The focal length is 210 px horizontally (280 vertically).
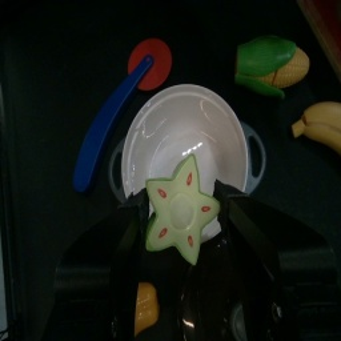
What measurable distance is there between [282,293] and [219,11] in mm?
301

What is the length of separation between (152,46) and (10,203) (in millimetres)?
248

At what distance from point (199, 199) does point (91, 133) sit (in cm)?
19.3

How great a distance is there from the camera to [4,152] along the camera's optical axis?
290 millimetres

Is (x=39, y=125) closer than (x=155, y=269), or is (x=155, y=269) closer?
(x=155, y=269)

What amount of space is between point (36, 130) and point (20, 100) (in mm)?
55

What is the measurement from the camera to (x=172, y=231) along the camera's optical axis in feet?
0.387

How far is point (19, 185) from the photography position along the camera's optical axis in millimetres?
278

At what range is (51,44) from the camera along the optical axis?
33.0 centimetres

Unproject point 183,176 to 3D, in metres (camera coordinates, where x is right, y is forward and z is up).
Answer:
(0.007, 0.120, -0.003)

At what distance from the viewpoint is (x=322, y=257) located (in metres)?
0.071

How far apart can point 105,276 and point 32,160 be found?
275mm

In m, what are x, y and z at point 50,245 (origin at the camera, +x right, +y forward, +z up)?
(-0.148, 0.253, -0.070)

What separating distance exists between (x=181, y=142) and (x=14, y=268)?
0.235 m

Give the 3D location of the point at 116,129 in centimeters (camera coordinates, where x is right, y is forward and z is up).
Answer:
(-7.2, 27.5, 3.9)

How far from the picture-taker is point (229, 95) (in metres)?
0.262

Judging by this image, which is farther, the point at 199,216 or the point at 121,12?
the point at 121,12

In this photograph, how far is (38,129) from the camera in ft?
0.967

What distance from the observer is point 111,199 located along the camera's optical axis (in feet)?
0.835

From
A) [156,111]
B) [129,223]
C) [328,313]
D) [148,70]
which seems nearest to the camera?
[328,313]

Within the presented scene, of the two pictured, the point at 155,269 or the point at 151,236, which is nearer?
the point at 151,236

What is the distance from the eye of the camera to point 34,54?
330 millimetres

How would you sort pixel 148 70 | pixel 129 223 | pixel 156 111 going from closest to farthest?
pixel 129 223 → pixel 156 111 → pixel 148 70
